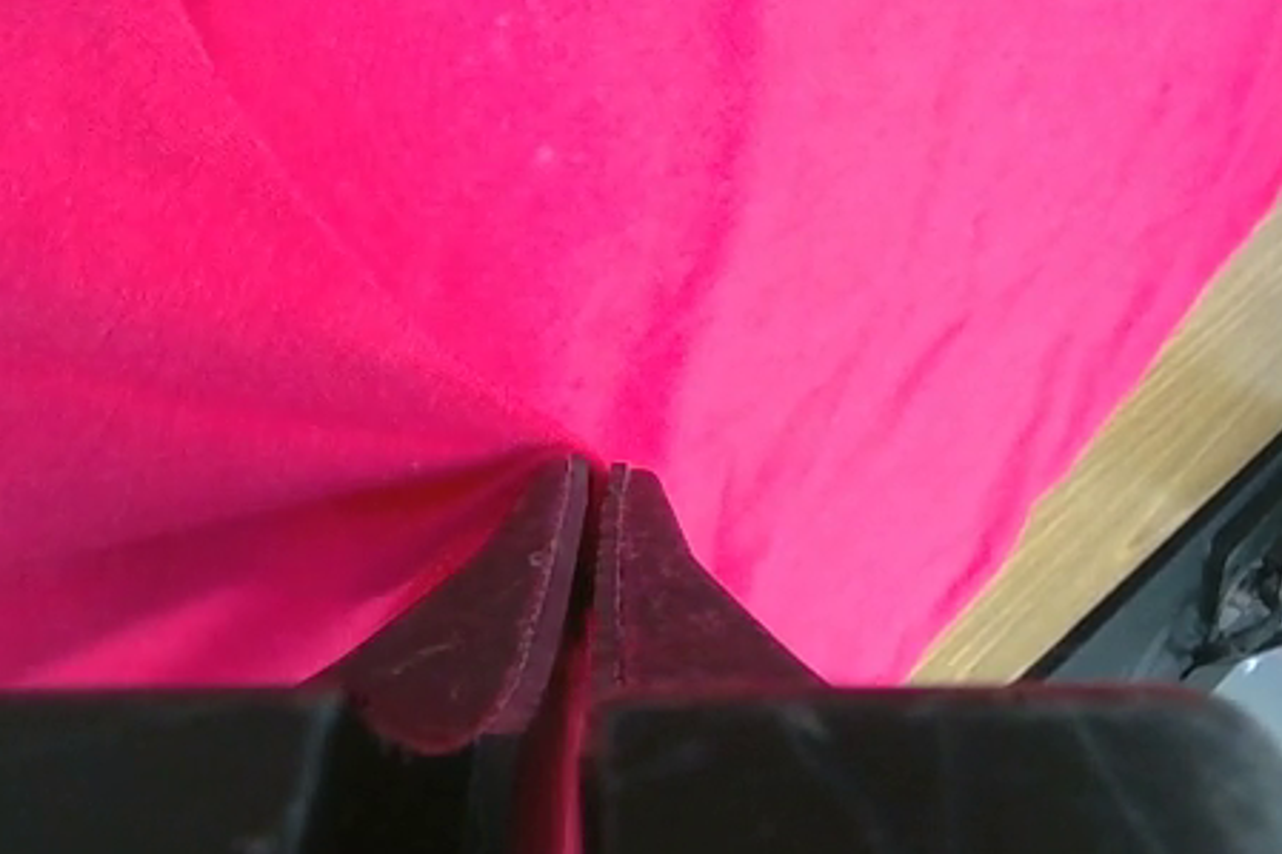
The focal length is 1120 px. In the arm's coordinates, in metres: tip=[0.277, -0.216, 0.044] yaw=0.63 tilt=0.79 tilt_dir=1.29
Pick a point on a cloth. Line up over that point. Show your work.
Cloth: pixel (304, 95)
Going straight down, the gripper lands at: (502, 416)
Offset right in the image ≈ -0.023 m
Offset up in the image ≈ 0.050 m
Image right, in the arm's axes = (cos(yaw), sin(yaw)) = (cos(0.63), sin(0.63)) = (0.808, 0.589)
Image up, in the arm's axes = (-sin(yaw), cos(yaw)) = (-0.589, 0.808)
Move = offset right × image right + offset up × image up = -0.023 × (0.808, 0.589) + 0.050 × (-0.589, 0.808) = (-0.048, 0.027) m
New position = tip + move = (0.277, -0.216) + (-0.048, 0.027) = (0.229, -0.189) m
Distance to move = √((-0.048)² + 0.027²) = 0.055 m
Lined up already (within 0.02 m)? 0.055 ≥ 0.02, so no
